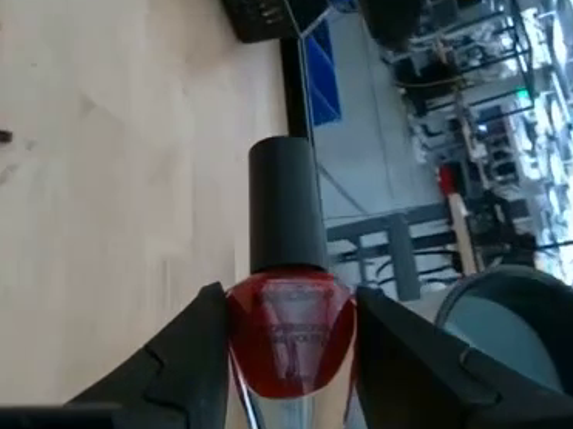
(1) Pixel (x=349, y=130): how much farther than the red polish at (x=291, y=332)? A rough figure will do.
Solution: 389 cm
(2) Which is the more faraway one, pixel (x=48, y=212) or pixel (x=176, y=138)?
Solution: pixel (x=176, y=138)
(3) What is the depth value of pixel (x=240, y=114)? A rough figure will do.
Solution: 40 cm
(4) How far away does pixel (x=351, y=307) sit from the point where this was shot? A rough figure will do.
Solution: 10 cm
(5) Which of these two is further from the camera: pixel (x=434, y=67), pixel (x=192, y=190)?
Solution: pixel (x=434, y=67)
